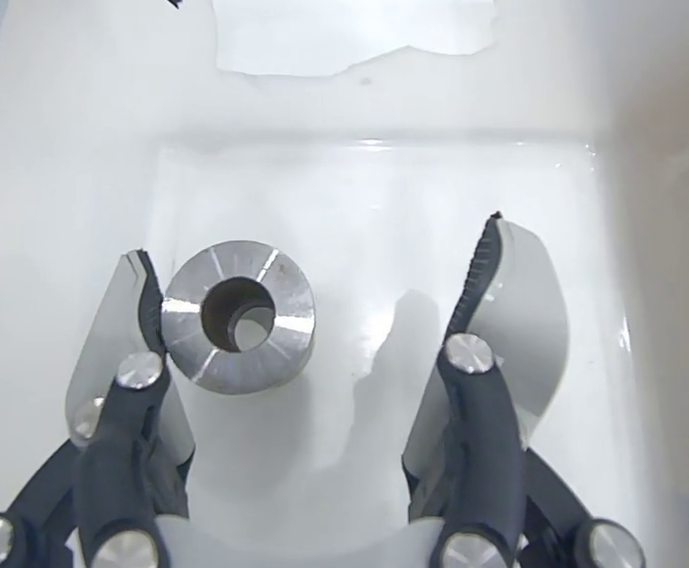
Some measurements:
direct distance the spot at pixel (552, 187)–the spot at pixel (108, 115) (centimeters)	16.5
camera depth of the spot at pixel (549, 139) (centimeters)	17.9
line length the spot at pixel (659, 85) to the spot at pixel (645, 416) (centimeters)	10.8
how much farther the spot at pixel (552, 187) is than the spot at pixel (108, 115) (centimeters)	2.4
straight-line distance the spot at pixel (358, 158) to the spot at pixel (637, 363) (centimeters)	12.2
the spot at pixel (645, 416) camera distance (centimeters)	15.8
the spot at pixel (637, 363) z distance from camera (centimeters)	16.2
measured depth of the spot at pixel (358, 158) (centimeters)	17.8
